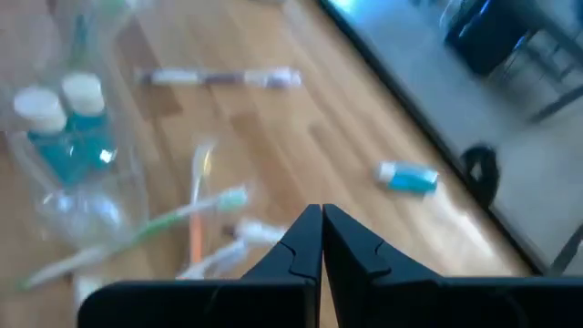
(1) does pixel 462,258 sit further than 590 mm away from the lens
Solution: No
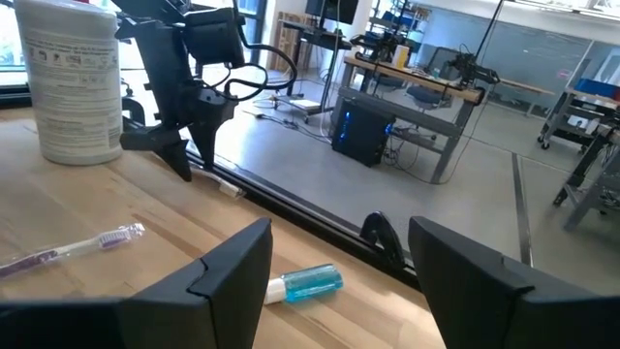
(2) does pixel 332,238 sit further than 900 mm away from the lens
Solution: No
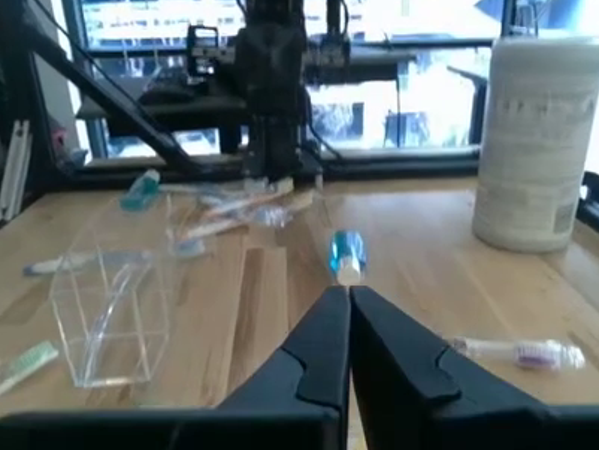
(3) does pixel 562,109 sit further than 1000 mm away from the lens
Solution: No
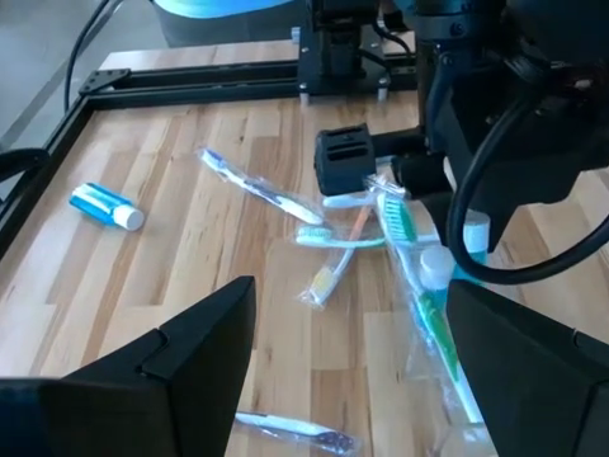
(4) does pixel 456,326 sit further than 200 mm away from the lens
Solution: No
